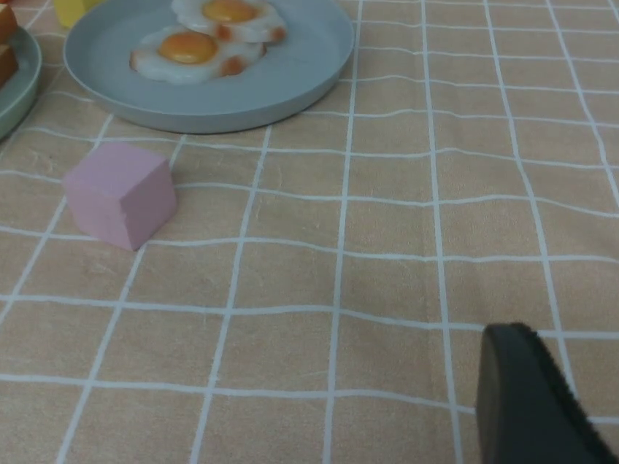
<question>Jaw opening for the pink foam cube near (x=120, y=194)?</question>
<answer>About 5.3 centimetres.</answer>
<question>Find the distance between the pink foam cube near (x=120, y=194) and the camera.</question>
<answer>About 29.6 centimetres.</answer>
